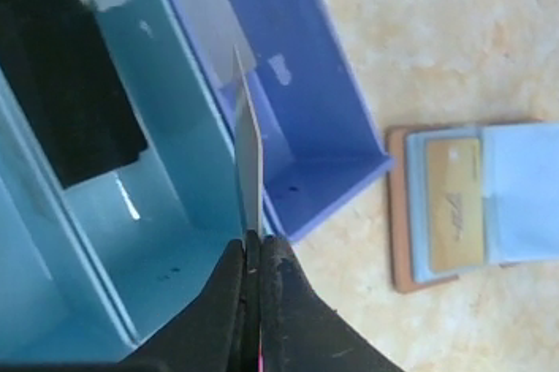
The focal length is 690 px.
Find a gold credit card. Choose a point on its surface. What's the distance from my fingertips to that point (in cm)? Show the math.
Where the fingertips would meet: pixel (259, 254), depth ~ 14.9 cm
Gold credit card: pixel (456, 228), depth ~ 45.1 cm
Ahead = object depth - fingertip depth = 45.1 - 14.9 = 30.2 cm
Right of the fingertips ~ 13.0 cm
Down from the fingertips ~ 2.3 cm
Distance = sqrt(ahead**2 + right**2 + down**2) = sqrt(30.2**2 + 13.0**2 + 2.3**2) = 33.0 cm
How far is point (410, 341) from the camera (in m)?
0.45
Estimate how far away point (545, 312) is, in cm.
52.6
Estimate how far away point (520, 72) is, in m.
0.51
